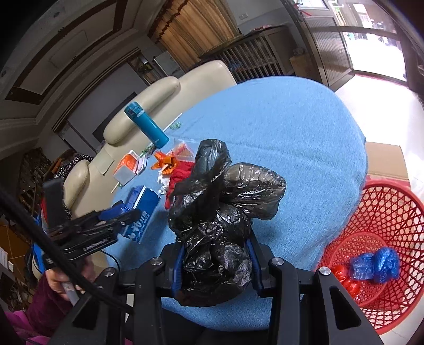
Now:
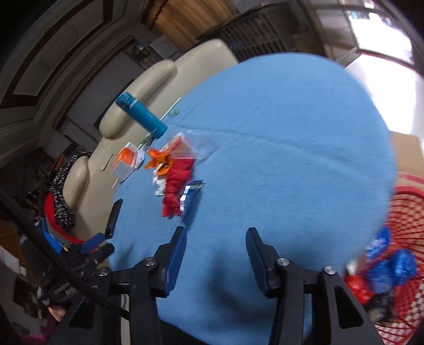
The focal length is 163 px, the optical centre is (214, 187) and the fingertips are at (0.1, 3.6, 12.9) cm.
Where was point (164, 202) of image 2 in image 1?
[167, 197]
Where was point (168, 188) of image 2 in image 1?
[172, 184]
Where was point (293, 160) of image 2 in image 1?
[277, 161]
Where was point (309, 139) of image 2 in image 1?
[291, 146]
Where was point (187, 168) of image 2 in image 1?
[189, 169]
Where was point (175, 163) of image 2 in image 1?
[179, 164]
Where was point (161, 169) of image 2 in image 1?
[166, 169]
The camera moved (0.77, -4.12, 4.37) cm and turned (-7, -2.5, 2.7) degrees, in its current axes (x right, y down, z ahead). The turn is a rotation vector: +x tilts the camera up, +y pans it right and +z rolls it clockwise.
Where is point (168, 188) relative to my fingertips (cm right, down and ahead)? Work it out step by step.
Match in image 1: (172, 184)
Lens distortion: small
With the camera's turn undone = (172, 184) rotated by (7, 2.5, -2.7) degrees = (179, 166)
Parallax in y = 166 − 188 = -22 px
Pixels from centre = 166 − 187 = -21 px
Depth = (focal length × move down − pixels from centre × move ahead) ÷ parallax = (163 × (-4.12) − (-21) × 4.37) ÷ (-22) = (-671.56 − (-91.77)) ÷ (-22) = -579.79 ÷ (-22) = 26.4 cm
Right of the camera ≈ -7.6 cm
Down from the camera ≈ 0.2 cm
From the fingertips = (right, down, depth) − fingertips = (-7.6, 0.2, 26.4) − (0.1, 3.6, 12.9) = (-7.7, -3.4, 13.5) cm
Between the fingers? no
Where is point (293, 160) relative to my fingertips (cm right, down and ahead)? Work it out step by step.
Match in image 1: (277, 161)
Lens distortion: small
With the camera's turn undone = (277, 161) rotated by (7, 2.5, -2.7) degrees = (285, 136)
Parallax in y = 136 − 160 = -24 px
Pixels from centre = 136 − 187 = -51 px
Depth = (focal length × move down − pixels from centre × move ahead) ÷ parallax = (163 × (-4.12) − (-51) × 4.37) ÷ (-24) = (-671.56 − (-222.87)) ÷ (-24) = -448.69 ÷ (-24) = 18.7 cm
Right of the camera ≈ 10.0 cm
Down from the camera ≈ -3.4 cm
From the fingertips = (right, down, depth) − fingertips = (10.0, -3.4, 18.7) − (0.1, 3.6, 12.9) = (9.9, -7.0, 5.8) cm
Between the fingers? no
